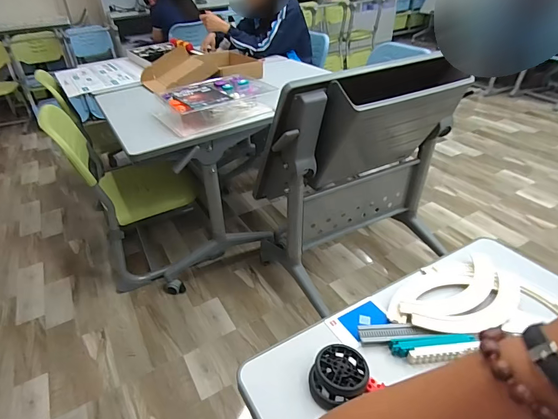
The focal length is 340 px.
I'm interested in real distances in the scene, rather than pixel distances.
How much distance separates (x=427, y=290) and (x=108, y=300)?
4.040 ft

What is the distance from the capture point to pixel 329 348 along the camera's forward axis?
0.422 meters

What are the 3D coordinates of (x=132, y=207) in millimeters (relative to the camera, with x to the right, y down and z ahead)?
(-532, -7, 1204)

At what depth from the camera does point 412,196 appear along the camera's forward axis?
1.425 meters

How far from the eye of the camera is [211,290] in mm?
1356

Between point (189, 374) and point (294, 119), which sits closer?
point (294, 119)

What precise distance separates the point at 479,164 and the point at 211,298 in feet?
5.828

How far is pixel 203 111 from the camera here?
104.0cm

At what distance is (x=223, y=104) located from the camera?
1.080 m

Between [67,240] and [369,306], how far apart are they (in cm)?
165.4

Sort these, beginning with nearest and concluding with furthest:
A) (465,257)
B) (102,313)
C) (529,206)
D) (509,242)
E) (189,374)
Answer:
(465,257) → (189,374) → (102,313) → (509,242) → (529,206)

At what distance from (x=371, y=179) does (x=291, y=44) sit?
3.687 feet

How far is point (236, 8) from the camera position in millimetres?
2112

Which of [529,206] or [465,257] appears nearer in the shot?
[465,257]

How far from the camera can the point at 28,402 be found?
993 millimetres

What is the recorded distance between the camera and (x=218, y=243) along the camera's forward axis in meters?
1.328

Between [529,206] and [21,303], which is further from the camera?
[529,206]

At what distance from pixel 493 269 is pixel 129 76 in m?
1.774

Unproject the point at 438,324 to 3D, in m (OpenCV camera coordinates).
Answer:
(0.200, 0.145, 0.454)

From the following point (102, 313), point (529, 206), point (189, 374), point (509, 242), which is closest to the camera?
point (189, 374)

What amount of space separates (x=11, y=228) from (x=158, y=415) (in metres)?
1.437

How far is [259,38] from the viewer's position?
191.2 cm

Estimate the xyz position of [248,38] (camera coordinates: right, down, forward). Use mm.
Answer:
(-179, -963, 1933)
